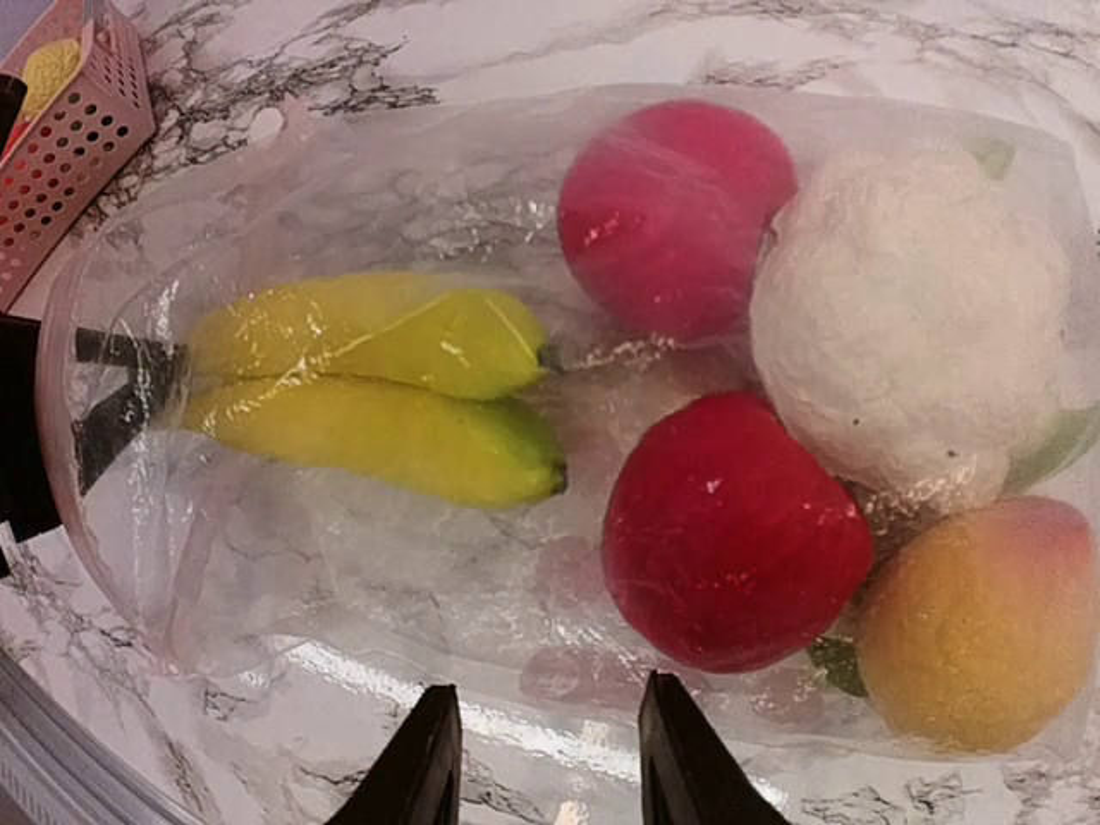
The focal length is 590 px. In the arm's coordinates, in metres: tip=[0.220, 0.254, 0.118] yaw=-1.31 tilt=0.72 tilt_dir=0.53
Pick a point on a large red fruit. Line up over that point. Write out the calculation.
Large red fruit: pixel (739, 549)
Where the gripper would land: (614, 621)
Gap right in the image ≈ 0.037 m
Gap up in the image ≈ 0.025 m
Image right, in the arm's axes = (cos(yaw), sin(yaw)) = (cos(-1.31), sin(-1.31)) = (0.258, -0.966)
Image up, in the arm's axes = (-sin(yaw), cos(yaw)) = (0.966, 0.258)
Move = gap right × image right + gap up × image up = 0.037 × (0.258, -0.966) + 0.025 × (0.966, 0.258) = (0.034, -0.029) m
Target = tip + move = (0.220, 0.254) + (0.034, -0.029) = (0.254, 0.225) m
Length of the move = √(0.034² + (-0.029)²) = 0.045 m
Lined up already (within 0.02 m)? 0.045 ≥ 0.02, so no
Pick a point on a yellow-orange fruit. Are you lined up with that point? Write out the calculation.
Yellow-orange fruit: pixel (980, 619)
Where the gripper would land: (614, 621)
Gap right in the image ≈ 0.099 m
Gap up in the image ≈ 0.003 m
Image right, in the arm's axes = (cos(yaw), sin(yaw)) = (cos(-1.31), sin(-1.31)) = (0.258, -0.966)
Image up, in the arm's axes = (-sin(yaw), cos(yaw)) = (0.966, 0.258)
Move = gap right × image right + gap up × image up = 0.099 × (0.258, -0.966) + 0.003 × (0.966, 0.258) = (0.028, -0.095) m
Target = tip + move = (0.220, 0.254) + (0.028, -0.095) = (0.248, 0.159) m
Length of the move = √(0.028² + (-0.095)²) = 0.099 m
Lined up (within 0.02 m)? 0.099 ≥ 0.02, so no
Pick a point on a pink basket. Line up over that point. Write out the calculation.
Pink basket: pixel (97, 121)
Where the gripper would land: (614, 621)
Gap right in the image ≈ -0.305 m
Gap up in the image ≈ 0.272 m
Image right, in the arm's axes = (cos(yaw), sin(yaw)) = (cos(-1.31), sin(-1.31)) = (0.258, -0.966)
Image up, in the arm's axes = (-sin(yaw), cos(yaw)) = (0.966, 0.258)
Move = gap right × image right + gap up × image up = -0.305 × (0.258, -0.966) + 0.272 × (0.966, 0.258) = (0.184, 0.365) m
Target = tip + move = (0.220, 0.254) + (0.184, 0.365) = (0.404, 0.619) m
Length of the move = √(0.184² + 0.365²) = 0.409 m
Lined up already (within 0.02 m)? 0.409 ≥ 0.02, so no
